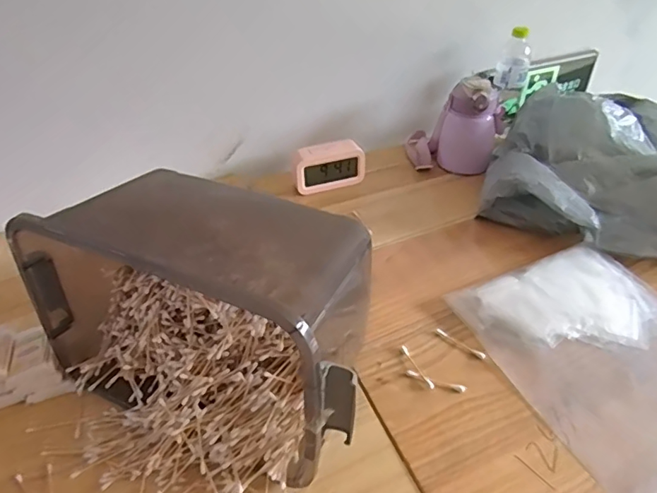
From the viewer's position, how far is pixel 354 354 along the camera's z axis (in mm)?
615

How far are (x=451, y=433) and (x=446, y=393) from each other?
52mm

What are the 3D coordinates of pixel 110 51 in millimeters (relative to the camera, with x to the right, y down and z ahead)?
(-337, -302, 762)

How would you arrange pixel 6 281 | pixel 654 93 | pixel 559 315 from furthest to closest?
1. pixel 654 93
2. pixel 6 281
3. pixel 559 315

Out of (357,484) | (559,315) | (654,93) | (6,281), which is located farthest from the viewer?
(654,93)

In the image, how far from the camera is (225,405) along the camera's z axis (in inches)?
22.02

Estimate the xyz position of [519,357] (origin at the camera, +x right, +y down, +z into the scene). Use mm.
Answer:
(248, 144, 638)

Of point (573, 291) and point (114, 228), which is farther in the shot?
point (573, 291)

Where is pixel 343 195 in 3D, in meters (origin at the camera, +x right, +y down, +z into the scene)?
(0.029, -0.097, 0.946)

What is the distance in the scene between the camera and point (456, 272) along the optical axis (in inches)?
31.24

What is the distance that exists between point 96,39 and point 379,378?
0.639 metres

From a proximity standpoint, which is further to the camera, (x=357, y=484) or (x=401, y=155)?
(x=401, y=155)

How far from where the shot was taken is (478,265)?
81.0cm

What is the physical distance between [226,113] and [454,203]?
0.465 meters

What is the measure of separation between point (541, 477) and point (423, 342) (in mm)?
209

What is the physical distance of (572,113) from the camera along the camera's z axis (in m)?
0.866

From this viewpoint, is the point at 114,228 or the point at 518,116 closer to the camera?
the point at 114,228

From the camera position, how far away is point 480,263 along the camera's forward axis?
81.2 cm

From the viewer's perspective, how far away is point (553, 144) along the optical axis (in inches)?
34.41

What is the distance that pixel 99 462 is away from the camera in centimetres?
55.0

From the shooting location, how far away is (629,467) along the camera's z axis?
53.4cm

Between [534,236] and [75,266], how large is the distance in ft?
2.314

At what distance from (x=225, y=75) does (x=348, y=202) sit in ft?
1.057
